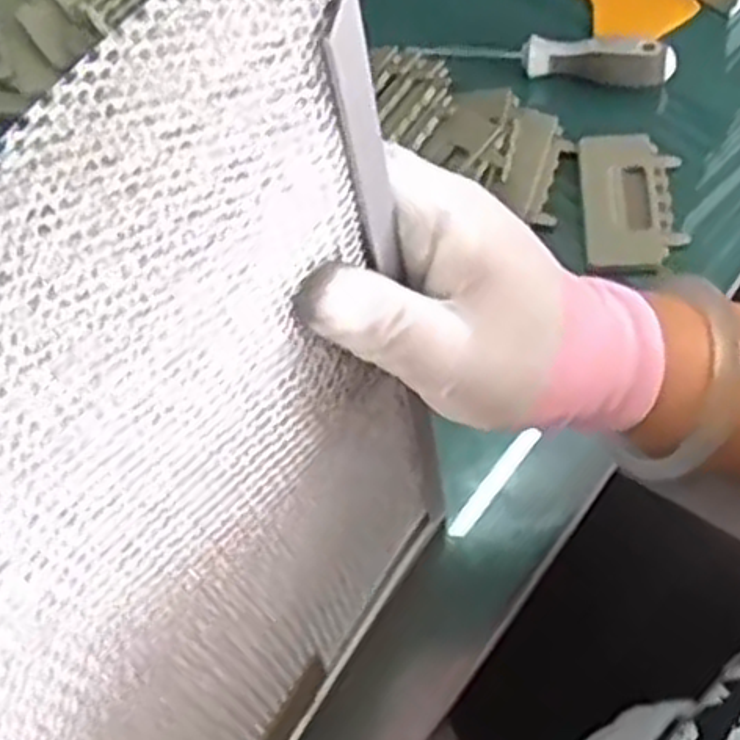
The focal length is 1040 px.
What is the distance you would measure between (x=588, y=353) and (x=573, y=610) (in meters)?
0.311

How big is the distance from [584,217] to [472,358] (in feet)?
1.004

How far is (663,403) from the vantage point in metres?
0.367

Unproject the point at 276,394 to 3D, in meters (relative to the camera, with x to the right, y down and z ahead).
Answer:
(-0.026, 0.007, 0.297)

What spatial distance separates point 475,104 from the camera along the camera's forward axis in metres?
0.588

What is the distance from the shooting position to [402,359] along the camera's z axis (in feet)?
0.981

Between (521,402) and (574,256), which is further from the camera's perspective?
(574,256)

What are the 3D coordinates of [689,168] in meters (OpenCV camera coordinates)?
(0.236, -0.149, 0.758)

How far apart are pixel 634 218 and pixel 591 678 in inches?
10.56

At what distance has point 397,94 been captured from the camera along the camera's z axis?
60.1 centimetres

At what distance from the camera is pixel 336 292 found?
283 millimetres

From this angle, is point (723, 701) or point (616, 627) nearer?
point (723, 701)

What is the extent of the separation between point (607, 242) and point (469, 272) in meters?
0.283

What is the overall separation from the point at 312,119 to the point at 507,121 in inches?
14.41

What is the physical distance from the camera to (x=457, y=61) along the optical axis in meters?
0.623

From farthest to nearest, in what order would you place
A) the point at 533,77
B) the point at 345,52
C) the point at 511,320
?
the point at 533,77 > the point at 511,320 > the point at 345,52

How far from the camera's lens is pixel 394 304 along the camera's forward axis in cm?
29.2

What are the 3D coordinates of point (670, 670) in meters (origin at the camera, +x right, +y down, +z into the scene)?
(0.177, 0.177, 0.598)

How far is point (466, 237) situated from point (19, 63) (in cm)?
43.2

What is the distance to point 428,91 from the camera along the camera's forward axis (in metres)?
0.591

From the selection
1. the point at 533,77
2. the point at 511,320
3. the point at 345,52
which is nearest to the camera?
the point at 345,52

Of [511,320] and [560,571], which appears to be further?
[560,571]

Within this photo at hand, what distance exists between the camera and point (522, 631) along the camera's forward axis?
0.605 m
